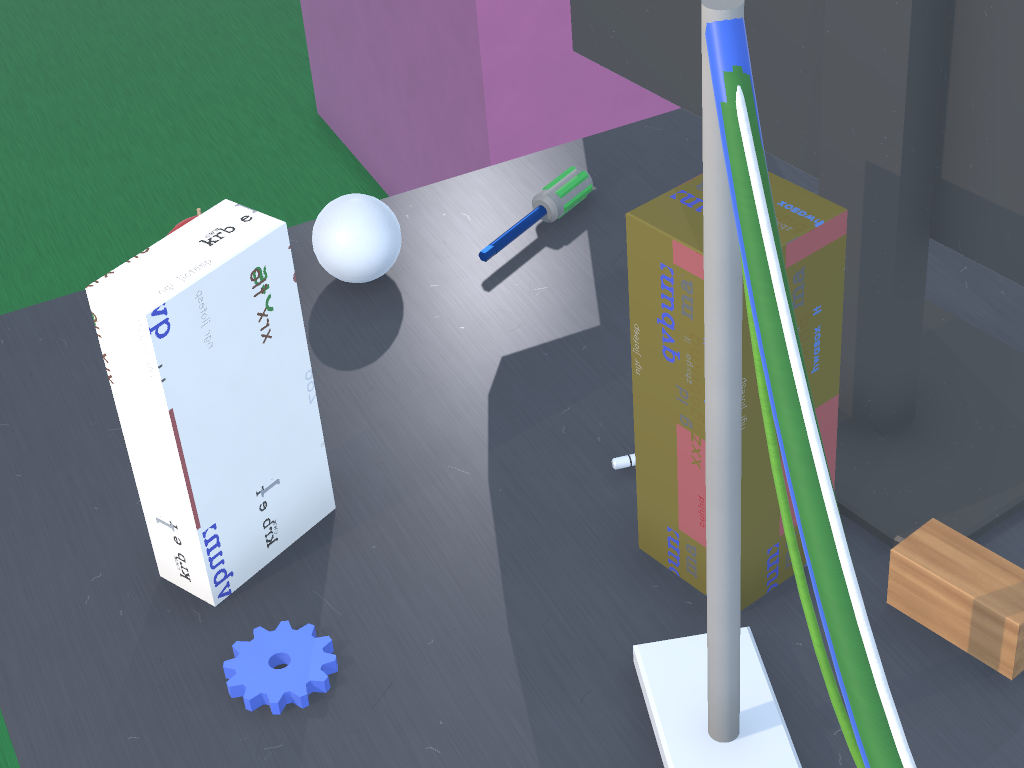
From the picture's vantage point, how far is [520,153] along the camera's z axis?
2.354 m

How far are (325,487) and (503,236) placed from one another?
263 mm

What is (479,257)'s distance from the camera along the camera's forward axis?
114.7 centimetres

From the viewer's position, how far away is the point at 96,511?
0.989 meters

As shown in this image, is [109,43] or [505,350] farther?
[109,43]

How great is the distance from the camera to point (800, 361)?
22.43 inches

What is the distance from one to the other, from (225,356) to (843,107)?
1.076ft

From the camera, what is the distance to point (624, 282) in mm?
1131

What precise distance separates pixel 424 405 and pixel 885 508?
0.275 m

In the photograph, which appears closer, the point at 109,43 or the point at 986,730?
the point at 986,730

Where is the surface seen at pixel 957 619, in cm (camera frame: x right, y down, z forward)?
(21.2, 11.2, 85.2)

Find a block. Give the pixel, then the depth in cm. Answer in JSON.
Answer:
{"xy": [961, 594], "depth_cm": 84.2}

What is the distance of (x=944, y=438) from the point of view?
971 millimetres

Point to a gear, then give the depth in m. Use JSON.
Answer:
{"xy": [286, 681], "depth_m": 0.865}

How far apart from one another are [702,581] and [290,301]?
0.248 metres

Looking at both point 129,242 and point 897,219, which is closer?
point 897,219

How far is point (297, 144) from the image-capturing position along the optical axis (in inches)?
117.52

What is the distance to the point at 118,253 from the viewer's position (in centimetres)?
275.3

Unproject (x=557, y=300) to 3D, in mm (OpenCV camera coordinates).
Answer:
(28, -52, 1120)
